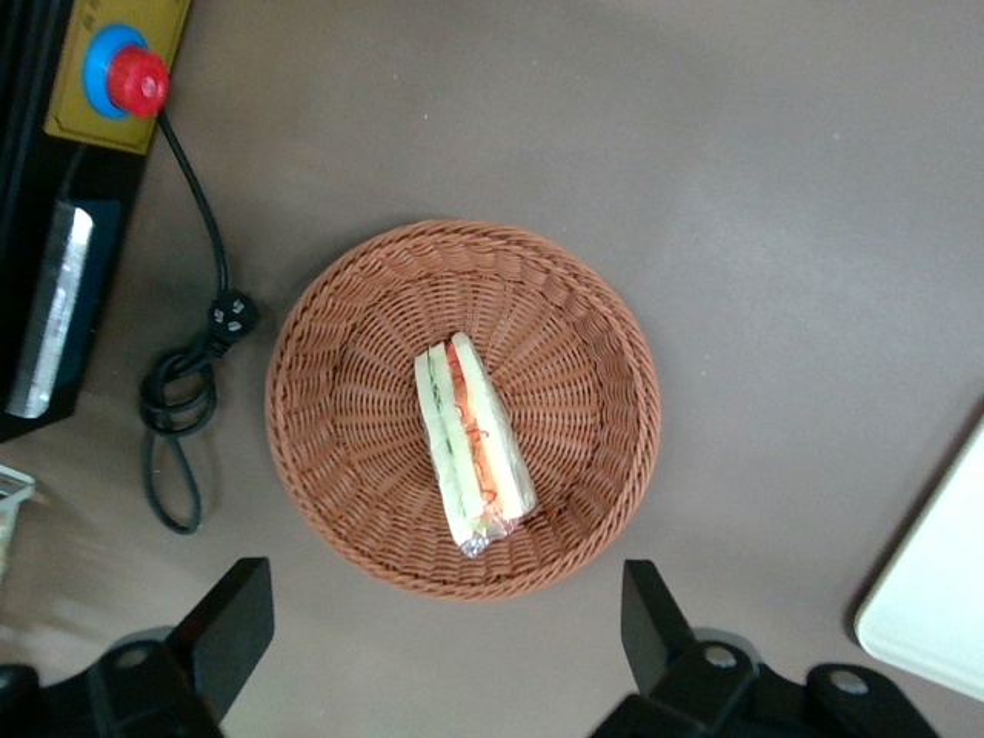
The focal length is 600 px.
(1) So is the red stop button left of the fingers, or right of them?
Solution: left
(2) Distance-wise, which is closer to the fingertips: the round reddish-brown wicker basket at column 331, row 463 or the sandwich?
Solution: the sandwich
(3) Looking at this photo, what's the depth of the red stop button (inches)?
Solution: around 14.6 inches
